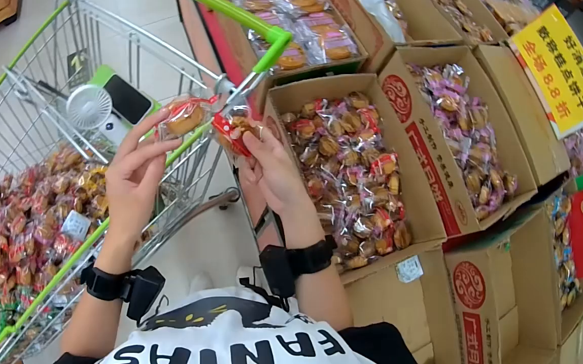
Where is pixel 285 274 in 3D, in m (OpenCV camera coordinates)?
(-0.005, 0.117, 0.386)

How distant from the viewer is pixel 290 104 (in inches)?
26.97

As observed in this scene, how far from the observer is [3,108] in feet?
1.656

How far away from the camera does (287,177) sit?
1.252 feet

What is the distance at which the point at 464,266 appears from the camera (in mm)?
563

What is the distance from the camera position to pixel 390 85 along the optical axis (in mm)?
644

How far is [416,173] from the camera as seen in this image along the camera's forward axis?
0.648m

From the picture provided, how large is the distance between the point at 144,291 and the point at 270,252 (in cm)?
16.2

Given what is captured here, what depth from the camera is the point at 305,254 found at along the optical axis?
1.268 ft

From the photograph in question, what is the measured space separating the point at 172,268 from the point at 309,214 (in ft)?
3.257

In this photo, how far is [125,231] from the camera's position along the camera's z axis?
289 mm

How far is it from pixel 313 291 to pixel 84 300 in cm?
28.6

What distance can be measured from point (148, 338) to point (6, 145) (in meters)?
0.749

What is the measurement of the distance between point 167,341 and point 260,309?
0.146 meters

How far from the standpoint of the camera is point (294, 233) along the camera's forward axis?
1.329ft

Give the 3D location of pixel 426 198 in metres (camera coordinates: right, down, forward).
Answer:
(0.297, 0.031, 0.635)

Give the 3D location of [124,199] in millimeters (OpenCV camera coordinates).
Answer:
(-167, 16, 282)
